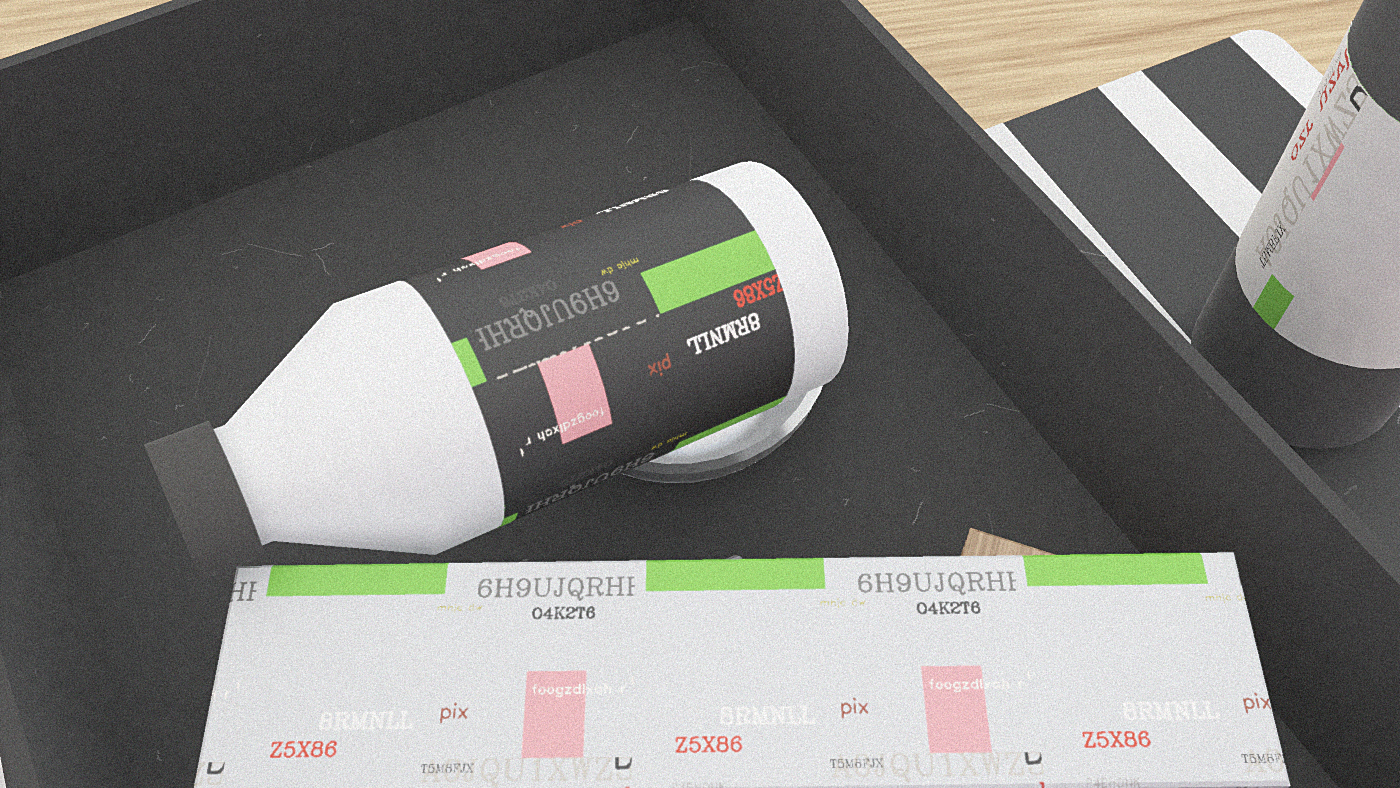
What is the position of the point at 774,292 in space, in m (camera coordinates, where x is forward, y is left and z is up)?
(0.285, -0.016, 0.022)

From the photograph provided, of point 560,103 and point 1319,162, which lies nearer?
point 1319,162

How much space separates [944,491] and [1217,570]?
104 millimetres

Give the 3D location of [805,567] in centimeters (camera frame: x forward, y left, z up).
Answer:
(26.2, -2.1, -3.5)

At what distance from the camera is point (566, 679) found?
0.823 feet

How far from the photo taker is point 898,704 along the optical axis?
0.811 feet

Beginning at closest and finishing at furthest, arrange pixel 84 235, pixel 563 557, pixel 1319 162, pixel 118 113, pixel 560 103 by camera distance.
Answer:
1. pixel 1319 162
2. pixel 563 557
3. pixel 118 113
4. pixel 84 235
5. pixel 560 103

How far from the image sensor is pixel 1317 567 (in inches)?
11.17

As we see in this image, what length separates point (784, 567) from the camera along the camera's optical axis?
26.3 cm

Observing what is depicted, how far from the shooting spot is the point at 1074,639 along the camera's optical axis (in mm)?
254

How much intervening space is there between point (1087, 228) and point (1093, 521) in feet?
0.355

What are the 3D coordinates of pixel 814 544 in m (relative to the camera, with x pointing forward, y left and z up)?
(0.349, -0.031, -0.041)

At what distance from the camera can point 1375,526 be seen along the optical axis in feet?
1.160

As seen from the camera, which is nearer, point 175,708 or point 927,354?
point 175,708

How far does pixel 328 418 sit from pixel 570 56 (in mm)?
235

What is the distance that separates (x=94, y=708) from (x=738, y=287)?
182 millimetres

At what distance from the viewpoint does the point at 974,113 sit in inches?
17.44

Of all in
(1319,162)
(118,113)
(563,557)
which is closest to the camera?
(1319,162)

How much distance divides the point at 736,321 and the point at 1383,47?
15.0cm

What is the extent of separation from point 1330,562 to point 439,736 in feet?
0.627

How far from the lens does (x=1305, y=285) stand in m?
0.324

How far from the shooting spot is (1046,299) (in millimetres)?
335

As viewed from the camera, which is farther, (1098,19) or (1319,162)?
(1098,19)
